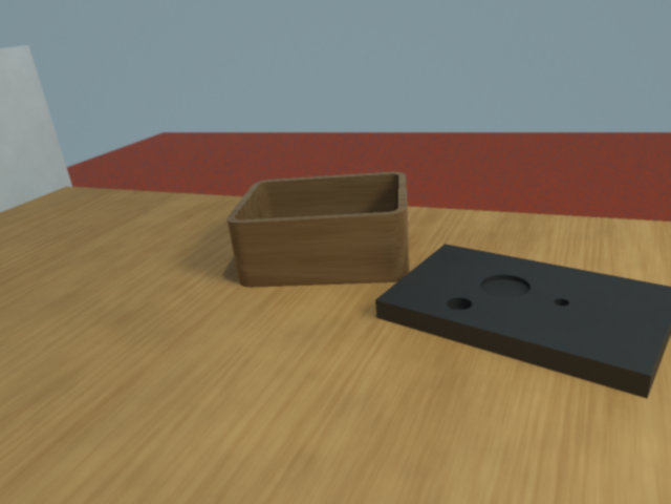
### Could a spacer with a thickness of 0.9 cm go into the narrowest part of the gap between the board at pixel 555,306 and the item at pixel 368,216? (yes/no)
Yes

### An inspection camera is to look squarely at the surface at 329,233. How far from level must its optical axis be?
0 degrees

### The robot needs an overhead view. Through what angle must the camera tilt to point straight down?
66 degrees

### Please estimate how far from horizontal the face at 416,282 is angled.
0 degrees

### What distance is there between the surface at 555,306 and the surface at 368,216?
17.4 cm

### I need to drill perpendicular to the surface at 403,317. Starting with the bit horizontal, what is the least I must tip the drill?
0 degrees

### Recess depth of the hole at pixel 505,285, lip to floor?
0.5 cm

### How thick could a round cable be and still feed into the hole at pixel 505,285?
4.0 cm

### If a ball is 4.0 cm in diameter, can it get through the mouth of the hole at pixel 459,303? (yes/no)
No

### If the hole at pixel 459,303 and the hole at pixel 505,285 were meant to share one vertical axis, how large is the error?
4.8 cm

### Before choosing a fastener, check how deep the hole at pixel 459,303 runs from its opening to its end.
1.0 cm

